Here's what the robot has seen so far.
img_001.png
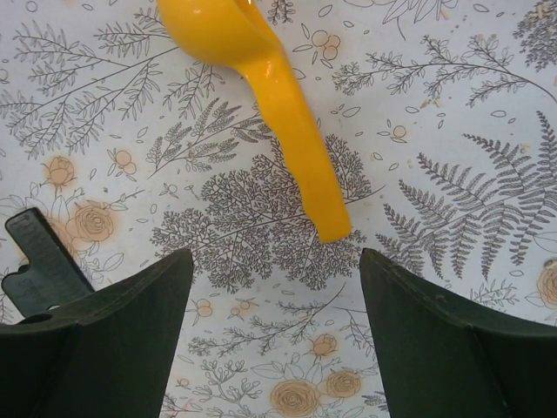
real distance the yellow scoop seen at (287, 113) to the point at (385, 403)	23.8 cm.
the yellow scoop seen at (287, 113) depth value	17.7 cm.
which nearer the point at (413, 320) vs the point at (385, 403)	The point at (413, 320).
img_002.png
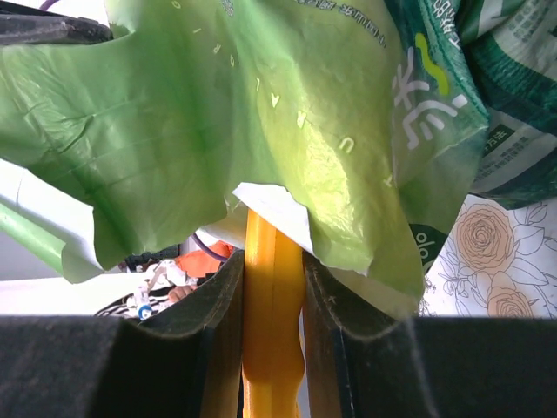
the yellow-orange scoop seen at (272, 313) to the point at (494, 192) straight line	11.4 cm.
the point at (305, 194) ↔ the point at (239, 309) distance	4.0 cm.
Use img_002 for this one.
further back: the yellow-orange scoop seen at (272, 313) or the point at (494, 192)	The point at (494, 192).
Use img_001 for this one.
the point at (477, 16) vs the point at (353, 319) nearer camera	The point at (477, 16).
